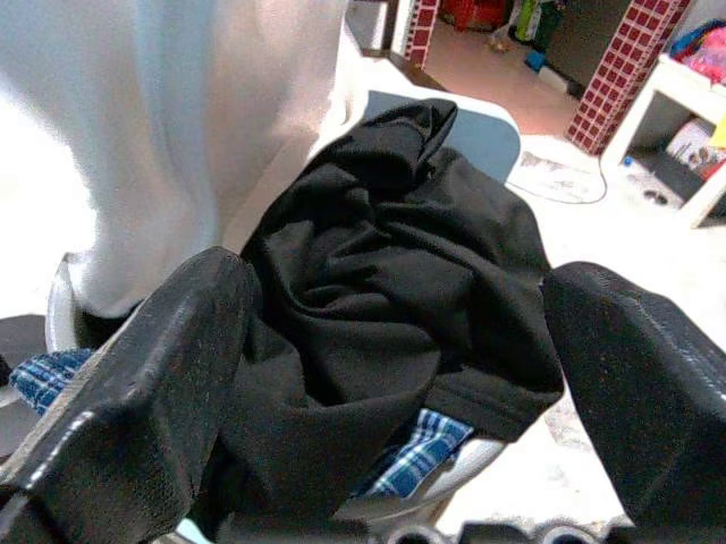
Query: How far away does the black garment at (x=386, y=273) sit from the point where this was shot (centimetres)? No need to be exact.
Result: About 24 centimetres
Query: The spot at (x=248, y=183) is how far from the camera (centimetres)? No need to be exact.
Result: About 22 centimetres
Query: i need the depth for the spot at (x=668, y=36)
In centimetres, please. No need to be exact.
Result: About 147 centimetres
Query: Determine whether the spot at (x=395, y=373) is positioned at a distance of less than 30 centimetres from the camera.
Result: Yes
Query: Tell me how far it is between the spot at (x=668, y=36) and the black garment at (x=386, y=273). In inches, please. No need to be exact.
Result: About 68 inches
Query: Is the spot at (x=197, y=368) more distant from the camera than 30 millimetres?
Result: Yes
